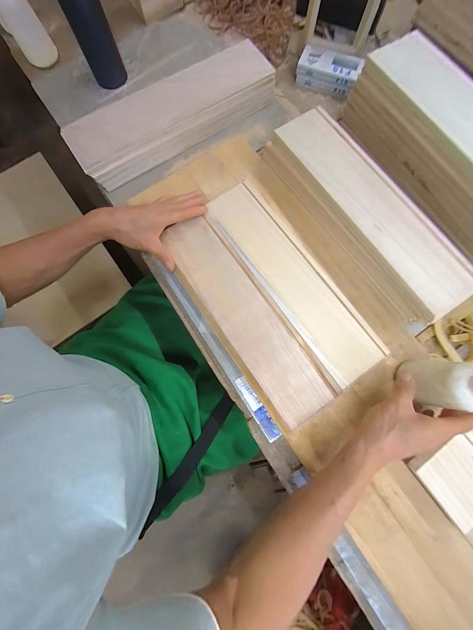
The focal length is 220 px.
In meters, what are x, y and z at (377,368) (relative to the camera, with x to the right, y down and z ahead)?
(0.218, 0.083, 0.345)

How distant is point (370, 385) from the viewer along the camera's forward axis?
34.0 cm

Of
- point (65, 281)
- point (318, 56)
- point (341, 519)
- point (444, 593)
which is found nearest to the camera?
point (341, 519)

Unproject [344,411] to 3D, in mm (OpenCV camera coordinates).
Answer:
(159, 142, 330)

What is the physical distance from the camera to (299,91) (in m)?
0.46

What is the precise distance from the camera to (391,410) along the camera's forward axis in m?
0.26

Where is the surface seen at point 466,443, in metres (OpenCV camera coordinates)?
(0.306, 0.171, 0.298)

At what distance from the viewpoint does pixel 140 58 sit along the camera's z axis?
1.563ft

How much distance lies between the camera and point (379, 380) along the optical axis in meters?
0.34

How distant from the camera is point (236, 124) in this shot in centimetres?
44.9

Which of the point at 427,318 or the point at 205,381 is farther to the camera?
the point at 205,381

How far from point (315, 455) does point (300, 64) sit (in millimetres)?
708

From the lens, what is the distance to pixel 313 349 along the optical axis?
1.118 ft

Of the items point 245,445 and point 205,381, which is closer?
point 245,445

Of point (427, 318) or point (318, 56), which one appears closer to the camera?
point (427, 318)

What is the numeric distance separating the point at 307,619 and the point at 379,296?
3.770ft

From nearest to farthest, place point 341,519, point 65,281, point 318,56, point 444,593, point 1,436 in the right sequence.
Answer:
point 1,436
point 341,519
point 444,593
point 318,56
point 65,281

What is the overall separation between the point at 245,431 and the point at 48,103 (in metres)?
0.76

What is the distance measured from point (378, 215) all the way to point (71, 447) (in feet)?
1.49

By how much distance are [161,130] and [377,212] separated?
1.234 ft

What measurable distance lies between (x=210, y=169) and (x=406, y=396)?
1.545 feet

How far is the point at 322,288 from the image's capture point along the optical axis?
35.9 centimetres

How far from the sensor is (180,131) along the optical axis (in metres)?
0.40
